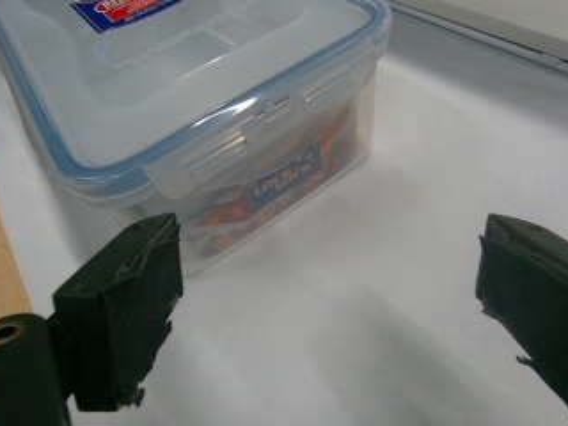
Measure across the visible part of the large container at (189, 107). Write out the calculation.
True span ≈ 13.8 cm
Edge pixels: (29, 137), (371, 137)
Span in pixels = 371 - 29 = 342 px
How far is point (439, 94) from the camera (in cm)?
20.8
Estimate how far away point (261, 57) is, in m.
0.129
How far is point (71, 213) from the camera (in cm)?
19.3
